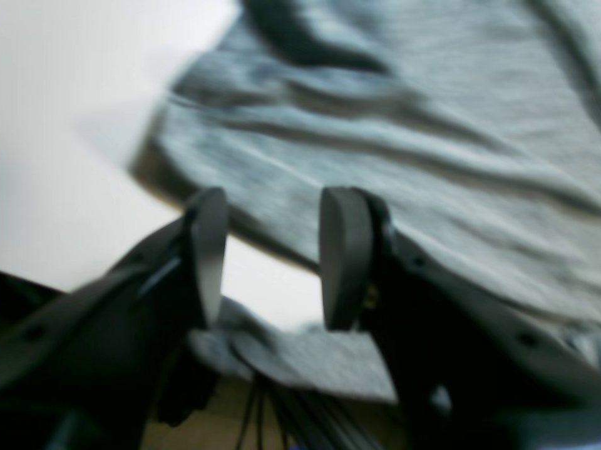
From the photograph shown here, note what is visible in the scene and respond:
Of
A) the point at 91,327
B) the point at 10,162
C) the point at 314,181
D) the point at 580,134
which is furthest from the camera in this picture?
the point at 580,134

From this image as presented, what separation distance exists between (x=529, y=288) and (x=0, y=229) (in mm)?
362

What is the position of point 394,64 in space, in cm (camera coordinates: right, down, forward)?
(5.5, -9.4, 20.4)

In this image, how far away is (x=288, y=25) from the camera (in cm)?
18.1

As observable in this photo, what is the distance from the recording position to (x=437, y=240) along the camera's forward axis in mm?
243

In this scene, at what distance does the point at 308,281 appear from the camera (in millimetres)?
204

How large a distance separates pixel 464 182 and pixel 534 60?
10.4cm

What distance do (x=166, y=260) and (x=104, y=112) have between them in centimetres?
10.7

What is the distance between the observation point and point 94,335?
0.198 ft

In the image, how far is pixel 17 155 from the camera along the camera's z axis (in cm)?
14.0

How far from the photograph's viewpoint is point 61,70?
14.3 centimetres

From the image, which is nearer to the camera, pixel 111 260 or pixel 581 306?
pixel 111 260

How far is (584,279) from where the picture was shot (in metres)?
0.33

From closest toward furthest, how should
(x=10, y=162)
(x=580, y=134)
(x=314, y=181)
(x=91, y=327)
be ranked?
(x=91, y=327) < (x=10, y=162) < (x=314, y=181) < (x=580, y=134)

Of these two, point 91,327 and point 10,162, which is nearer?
point 91,327

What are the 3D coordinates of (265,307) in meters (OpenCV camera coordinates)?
(-0.020, 0.048, 0.195)

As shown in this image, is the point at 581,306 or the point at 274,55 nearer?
the point at 274,55

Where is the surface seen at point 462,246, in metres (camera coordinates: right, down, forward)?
(0.118, 0.016, 0.256)

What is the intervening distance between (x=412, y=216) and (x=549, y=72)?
0.16 metres

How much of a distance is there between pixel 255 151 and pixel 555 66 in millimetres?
242

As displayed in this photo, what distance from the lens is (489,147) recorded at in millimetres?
249

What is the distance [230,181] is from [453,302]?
0.437ft

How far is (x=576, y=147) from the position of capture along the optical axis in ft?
0.95
